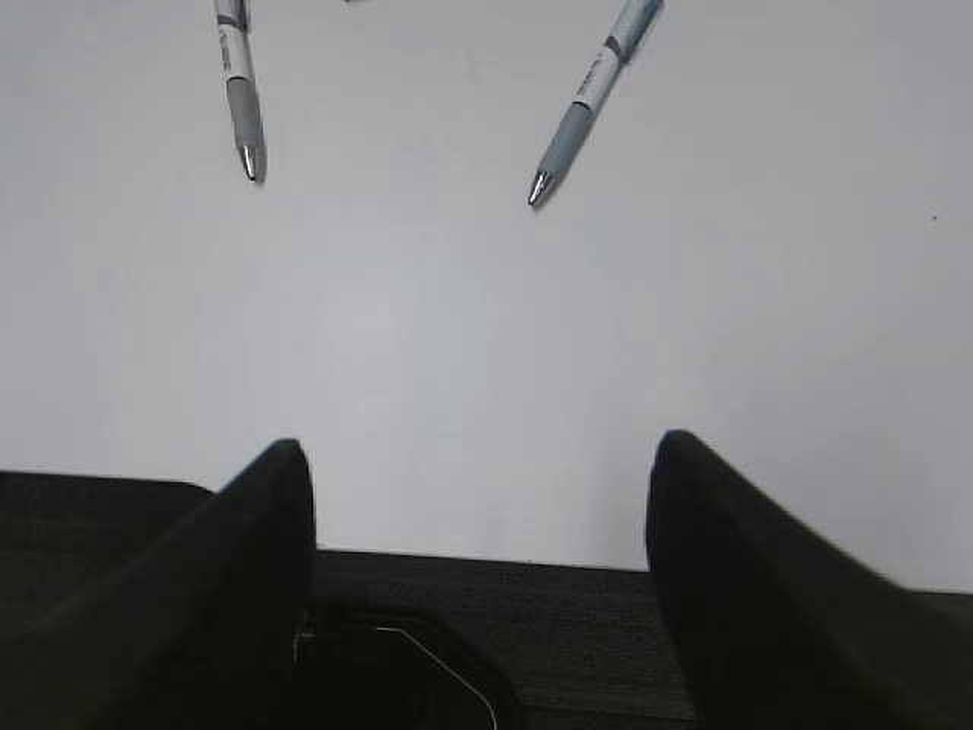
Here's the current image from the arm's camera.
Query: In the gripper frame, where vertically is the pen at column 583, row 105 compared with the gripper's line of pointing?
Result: 27 millimetres up
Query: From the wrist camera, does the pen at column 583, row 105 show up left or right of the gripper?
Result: Right
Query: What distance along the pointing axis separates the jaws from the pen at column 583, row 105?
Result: 262 millimetres
